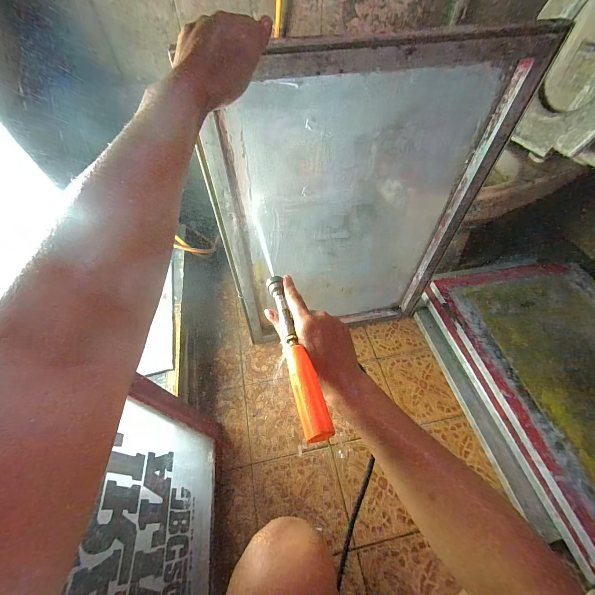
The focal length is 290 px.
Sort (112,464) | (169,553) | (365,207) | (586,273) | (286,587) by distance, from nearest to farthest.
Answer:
(286,587) → (112,464) → (169,553) → (365,207) → (586,273)

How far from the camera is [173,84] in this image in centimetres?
25.2

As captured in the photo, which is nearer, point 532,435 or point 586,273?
point 532,435

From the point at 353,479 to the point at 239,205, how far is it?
2.183 ft

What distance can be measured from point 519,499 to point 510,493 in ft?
0.114

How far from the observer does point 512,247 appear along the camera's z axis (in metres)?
1.010

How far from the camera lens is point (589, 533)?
558mm

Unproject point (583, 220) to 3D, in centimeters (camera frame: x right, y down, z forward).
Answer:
(87.6, -23.6, 89.3)

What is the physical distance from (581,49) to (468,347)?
81.0 centimetres

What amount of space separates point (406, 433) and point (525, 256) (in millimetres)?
1010

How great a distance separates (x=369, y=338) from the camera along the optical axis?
0.918 m

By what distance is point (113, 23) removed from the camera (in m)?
0.771

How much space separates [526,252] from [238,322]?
101.6 centimetres

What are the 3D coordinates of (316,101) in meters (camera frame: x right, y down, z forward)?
(0.027, -0.279, 0.416)

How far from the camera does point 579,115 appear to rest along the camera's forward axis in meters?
0.719

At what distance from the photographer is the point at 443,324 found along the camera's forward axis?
2.892 feet

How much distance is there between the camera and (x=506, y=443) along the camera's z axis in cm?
69.7

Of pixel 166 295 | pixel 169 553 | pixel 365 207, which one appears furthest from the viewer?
pixel 166 295

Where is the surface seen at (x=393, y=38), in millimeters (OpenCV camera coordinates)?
(119, -320, 360)

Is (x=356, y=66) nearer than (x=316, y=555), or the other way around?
(x=316, y=555)

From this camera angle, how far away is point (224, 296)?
3.426 feet

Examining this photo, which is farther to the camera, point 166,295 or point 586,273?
point 586,273

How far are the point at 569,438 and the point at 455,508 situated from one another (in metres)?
0.623
